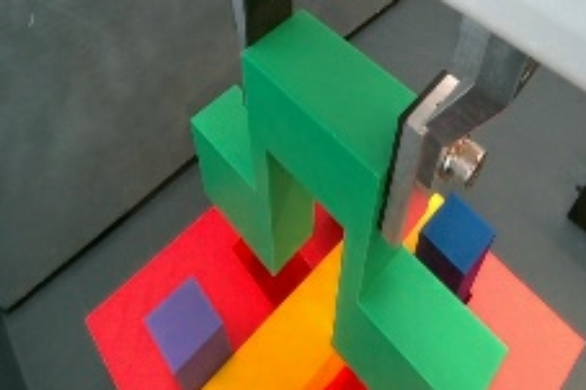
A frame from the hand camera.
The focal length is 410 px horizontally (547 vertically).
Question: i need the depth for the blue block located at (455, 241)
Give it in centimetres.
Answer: 21.9

